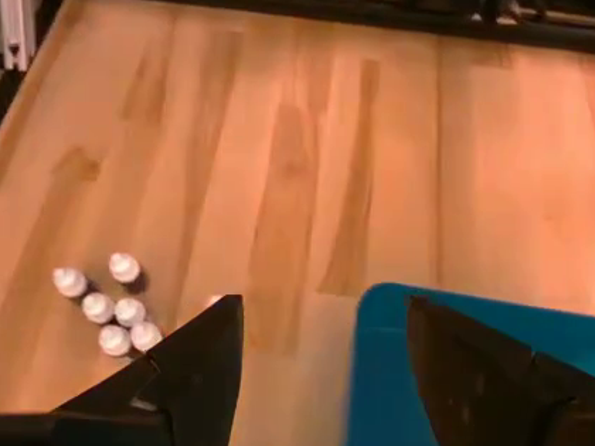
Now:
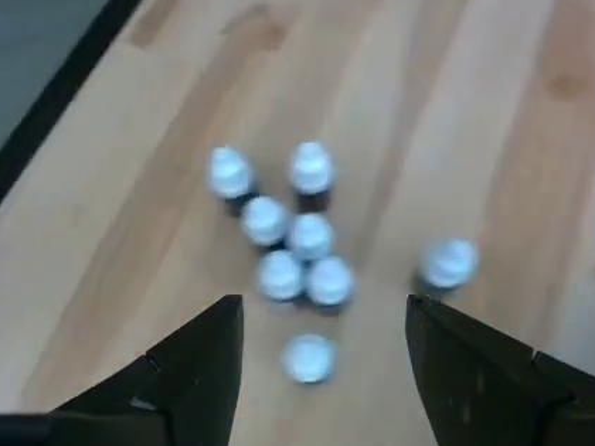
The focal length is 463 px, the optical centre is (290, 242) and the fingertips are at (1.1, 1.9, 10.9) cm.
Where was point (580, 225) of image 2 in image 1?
[307, 262]
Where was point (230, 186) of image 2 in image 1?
[71, 289]
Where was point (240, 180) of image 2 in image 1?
[77, 284]
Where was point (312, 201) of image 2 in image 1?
[134, 287]
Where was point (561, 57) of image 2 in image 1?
[286, 149]
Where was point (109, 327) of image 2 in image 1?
[4, 405]
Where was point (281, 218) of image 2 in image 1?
[108, 304]
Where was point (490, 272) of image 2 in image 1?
[257, 306]
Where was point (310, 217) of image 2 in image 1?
[125, 299]
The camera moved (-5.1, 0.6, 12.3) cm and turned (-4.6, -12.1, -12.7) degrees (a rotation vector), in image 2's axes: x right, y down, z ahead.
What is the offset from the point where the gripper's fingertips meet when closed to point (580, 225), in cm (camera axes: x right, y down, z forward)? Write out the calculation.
In image 1: (307, 262)
Lens distortion: small
Without the rotation = (307, 262) rotated by (4.6, 12.1, 12.7) degrees = (406, 239)
Disparity in x = 406 - 580 = -174 px
Pixels from centre = 406 - 290 = 116 px
Depth = (focal length × move right - pixels from centre × move ahead) / disparity = (463 × (-5.1) - 116 × 12.3) / (-174) = (-2361.3 - 1426.8) / (-174) = -3788.1 / (-174) = 21.8 cm
Right of the camera = (x - centre x) × depth / focal length = (580 - 290) × 21.8 / 463 = 13.7 cm
Down from the camera = (y - centre y) × depth / focal length = (225 - 242) × 21.8 / 463 = -0.8 cm
From the fingertips = (right, down, depth) - fingertips = (13.7, -0.8, 21.8) - (1.1, 1.9, 10.9) = (12.6, -2.7, 10.9) cm
If I closed now, would that point be between the fingertips? no
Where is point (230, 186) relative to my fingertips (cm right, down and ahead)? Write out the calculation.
In image 1: (71, 289)
Lens distortion: small
Without the rotation = (71, 289) rotated by (4.6, 12.1, 12.7) degrees = (180, 214)
Disparity in x = 180 - 230 = -50 px
Pixels from centre = 180 - 290 = -110 px
Depth = (focal length × move right - pixels from centre × move ahead) / disparity = (463 × (-5.1) - (-110) × 12.3) / (-50) = (-2361.3 - (-1353)) / (-50) = -1008.3 / (-50) = 20.2 cm
Right of the camera = (x - centre x) × depth / focal length = (230 - 290) × 20.2 / 463 = -2.6 cm
Down from the camera = (y - centre y) × depth / focal length = (186 - 242) × 20.2 / 463 = -2.4 cm
From the fingertips = (right, down, depth) - fingertips = (-2.6, -2.4, 20.2) - (1.1, 1.9, 10.9) = (-3.7, -4.3, 9.3) cm
If I closed now, would that point be between the fingertips? no
